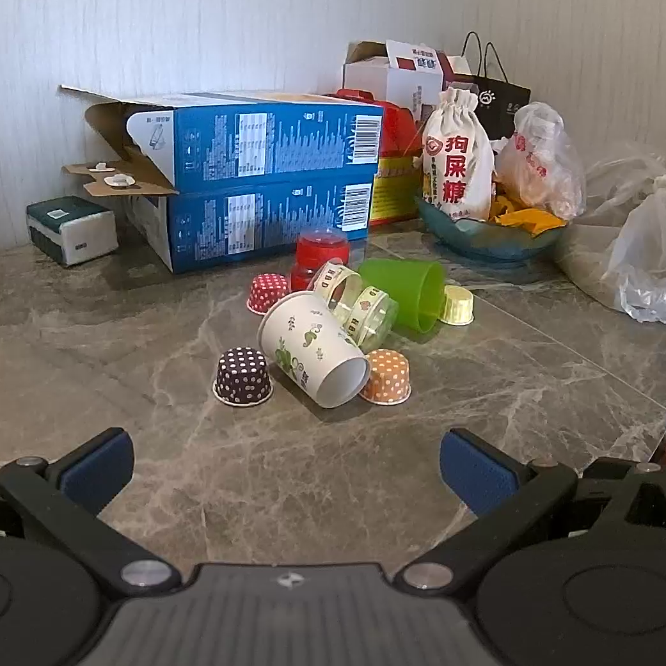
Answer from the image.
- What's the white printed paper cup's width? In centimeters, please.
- 5.7 centimeters or so.
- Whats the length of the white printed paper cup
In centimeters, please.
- About 9.8 centimeters, I think.
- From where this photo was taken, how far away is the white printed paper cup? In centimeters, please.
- The camera is 35.9 centimeters from the white printed paper cup.
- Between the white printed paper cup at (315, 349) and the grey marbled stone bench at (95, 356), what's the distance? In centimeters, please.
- Approximately 21.3 centimeters.
